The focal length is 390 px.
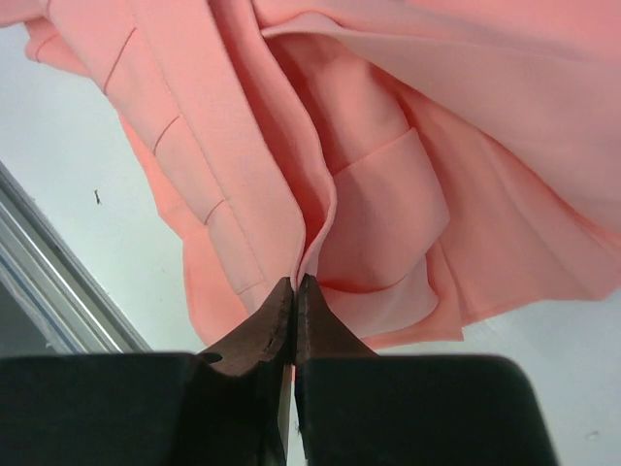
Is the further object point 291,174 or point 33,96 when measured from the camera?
point 33,96

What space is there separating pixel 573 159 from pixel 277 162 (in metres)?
0.111

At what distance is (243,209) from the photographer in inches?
6.06

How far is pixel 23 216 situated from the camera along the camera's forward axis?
376mm

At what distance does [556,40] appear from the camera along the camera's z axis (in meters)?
0.144

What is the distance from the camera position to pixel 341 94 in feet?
0.507

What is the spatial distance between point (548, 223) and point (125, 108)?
204mm

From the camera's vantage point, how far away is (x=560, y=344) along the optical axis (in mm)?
193

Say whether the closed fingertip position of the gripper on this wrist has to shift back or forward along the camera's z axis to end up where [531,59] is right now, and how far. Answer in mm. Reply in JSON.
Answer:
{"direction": "back", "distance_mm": 23}

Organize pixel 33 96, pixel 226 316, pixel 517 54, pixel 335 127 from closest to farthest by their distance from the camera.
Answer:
1. pixel 517 54
2. pixel 335 127
3. pixel 226 316
4. pixel 33 96

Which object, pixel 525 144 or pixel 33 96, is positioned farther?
pixel 33 96

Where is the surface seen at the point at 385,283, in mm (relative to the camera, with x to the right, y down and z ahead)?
(33, 22, 174)

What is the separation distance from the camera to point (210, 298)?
0.260 metres

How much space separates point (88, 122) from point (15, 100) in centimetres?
9.4

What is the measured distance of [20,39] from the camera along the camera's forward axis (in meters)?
0.305

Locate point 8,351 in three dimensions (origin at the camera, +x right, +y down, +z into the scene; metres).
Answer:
(-0.383, 0.146, 0.477)

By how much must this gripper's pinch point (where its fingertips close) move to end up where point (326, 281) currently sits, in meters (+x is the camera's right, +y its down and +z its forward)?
(0.012, 0.001, 0.025)

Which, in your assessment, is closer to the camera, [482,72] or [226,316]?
[482,72]

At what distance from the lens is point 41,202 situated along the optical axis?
356mm

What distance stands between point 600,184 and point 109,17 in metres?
0.218

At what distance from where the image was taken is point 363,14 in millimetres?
137

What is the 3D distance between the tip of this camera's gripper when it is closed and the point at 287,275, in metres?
0.006

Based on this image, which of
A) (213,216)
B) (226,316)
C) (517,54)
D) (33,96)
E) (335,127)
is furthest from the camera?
(33,96)

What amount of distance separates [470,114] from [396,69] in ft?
0.109

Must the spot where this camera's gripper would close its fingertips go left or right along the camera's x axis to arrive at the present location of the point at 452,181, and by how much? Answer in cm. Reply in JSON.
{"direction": "right", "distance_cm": 7.3}

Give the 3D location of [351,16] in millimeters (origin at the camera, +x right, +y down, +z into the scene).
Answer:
(14, -79, 137)

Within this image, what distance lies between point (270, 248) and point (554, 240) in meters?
0.127
